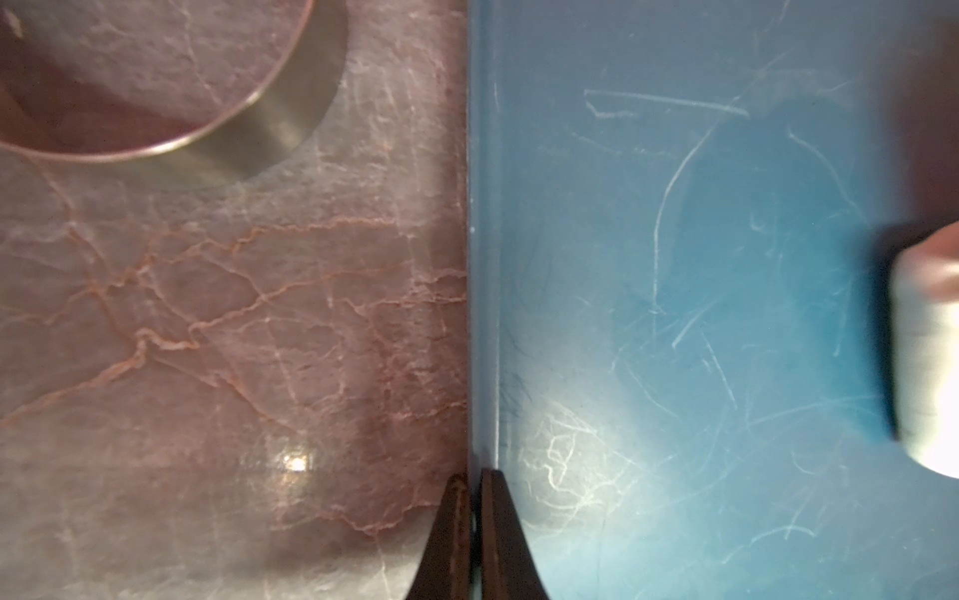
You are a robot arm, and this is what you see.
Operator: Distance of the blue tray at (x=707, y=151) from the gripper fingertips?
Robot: approximately 110mm
